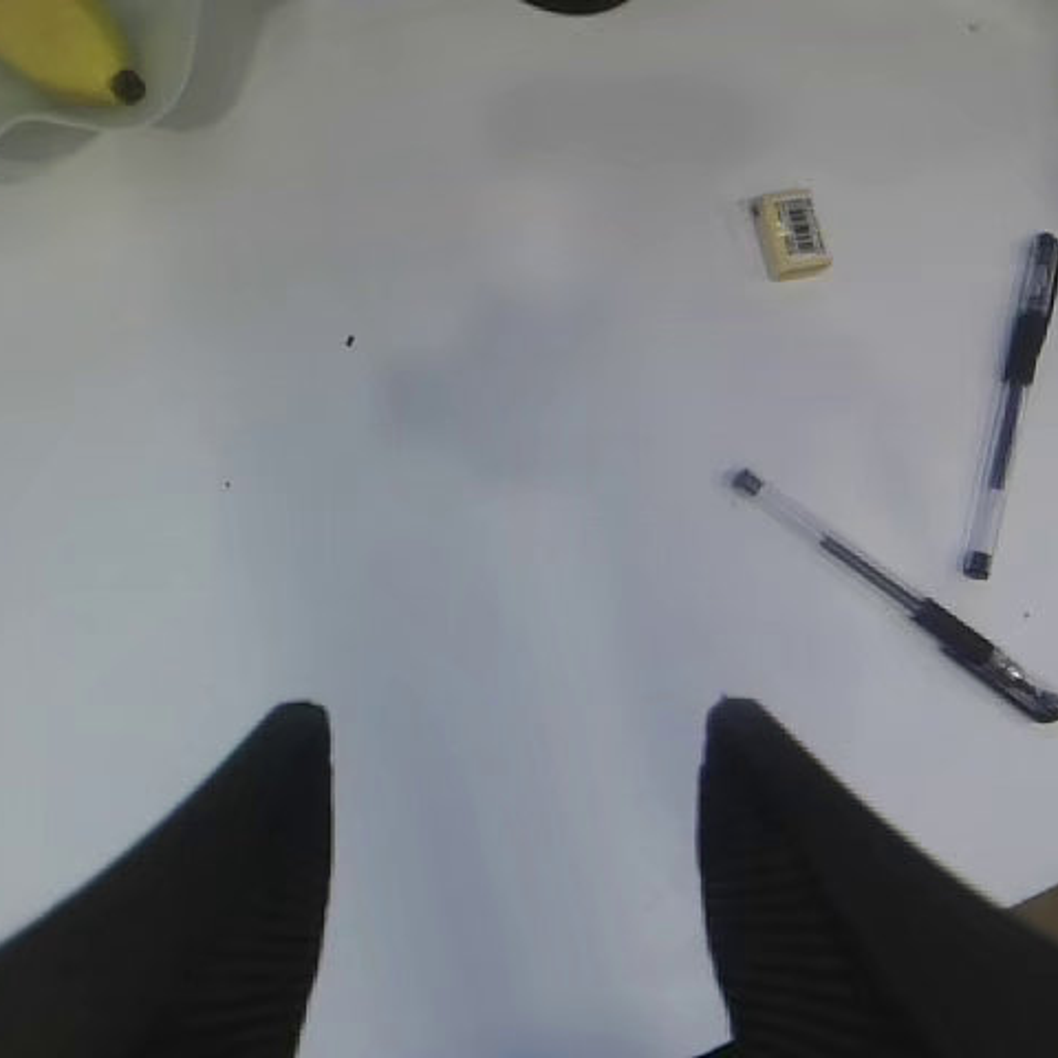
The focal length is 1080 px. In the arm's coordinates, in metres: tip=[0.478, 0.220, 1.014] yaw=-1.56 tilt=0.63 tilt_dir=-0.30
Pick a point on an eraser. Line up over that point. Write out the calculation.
Eraser: at (790, 234)
Going straight down, the gripper lands at: (345, 751)
Gap right in the image ≈ 0.162 m
Gap up in the image ≈ 0.194 m
Image right, in the arm's axes = (cos(yaw), sin(yaw)) = (cos(-1.56), sin(-1.56)) = (0.011, -1.000)
Image up, in the arm's axes = (-sin(yaw), cos(yaw)) = (1.000, 0.011)
Move = gap right × image right + gap up × image up = 0.162 × (0.011, -1.000) + 0.194 × (1.000, 0.011) = (0.196, -0.160) m
Target = tip + move = (0.478, 0.220) + (0.196, -0.160) = (0.674, 0.060) m
Length of the move = √(0.196² + (-0.160)²) = 0.253 m
Lined up before the move (within 0.02 m)? 0.253 ≥ 0.02, so no
